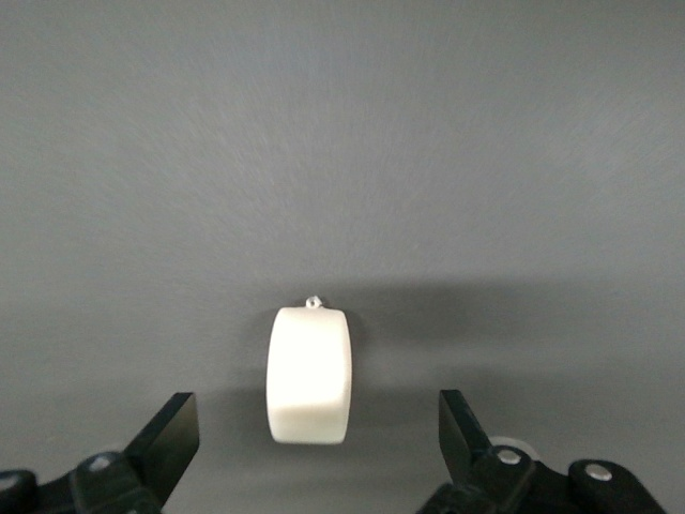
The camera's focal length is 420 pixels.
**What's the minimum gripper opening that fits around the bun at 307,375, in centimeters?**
~4 centimeters

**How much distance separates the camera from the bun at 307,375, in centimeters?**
~17 centimeters

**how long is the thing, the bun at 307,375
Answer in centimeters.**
~7 centimeters

